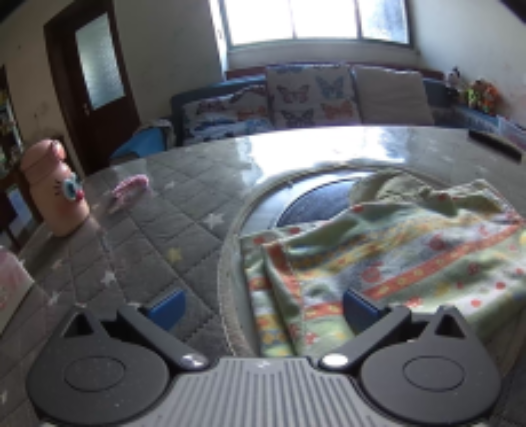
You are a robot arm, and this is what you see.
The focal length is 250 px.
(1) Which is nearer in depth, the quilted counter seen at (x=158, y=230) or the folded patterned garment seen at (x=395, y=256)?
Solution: the folded patterned garment
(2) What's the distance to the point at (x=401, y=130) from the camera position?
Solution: ~429 millimetres
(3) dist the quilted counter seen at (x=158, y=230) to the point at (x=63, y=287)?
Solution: ~143 millimetres
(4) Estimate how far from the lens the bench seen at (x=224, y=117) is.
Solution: ~1492 millimetres
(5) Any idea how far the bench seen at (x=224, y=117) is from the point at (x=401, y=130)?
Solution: ~1315 millimetres
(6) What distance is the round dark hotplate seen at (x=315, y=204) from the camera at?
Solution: ~266 millimetres
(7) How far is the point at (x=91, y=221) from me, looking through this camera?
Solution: ~311 millimetres
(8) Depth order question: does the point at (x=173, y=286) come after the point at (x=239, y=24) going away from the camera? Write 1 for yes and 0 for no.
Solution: 0
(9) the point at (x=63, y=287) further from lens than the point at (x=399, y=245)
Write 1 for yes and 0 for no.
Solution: 1
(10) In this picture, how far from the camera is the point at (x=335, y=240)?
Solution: ~193 millimetres
